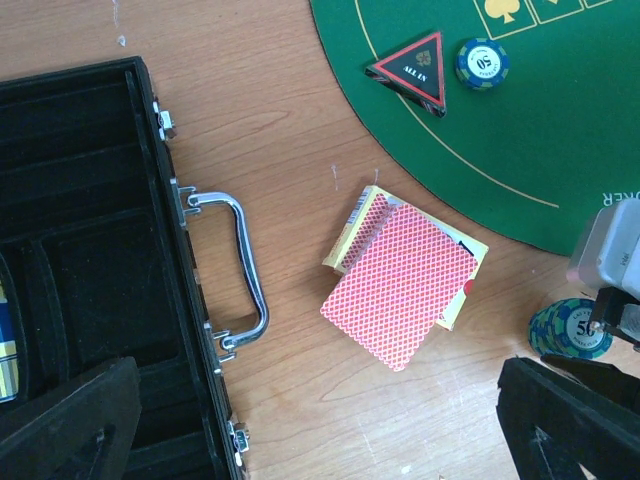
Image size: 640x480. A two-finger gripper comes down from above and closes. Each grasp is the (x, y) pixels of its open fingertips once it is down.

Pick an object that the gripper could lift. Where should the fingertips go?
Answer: [[448, 42], [507, 95]]

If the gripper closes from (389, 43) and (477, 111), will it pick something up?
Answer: No

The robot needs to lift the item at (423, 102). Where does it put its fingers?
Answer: [[381, 106], [449, 28]]

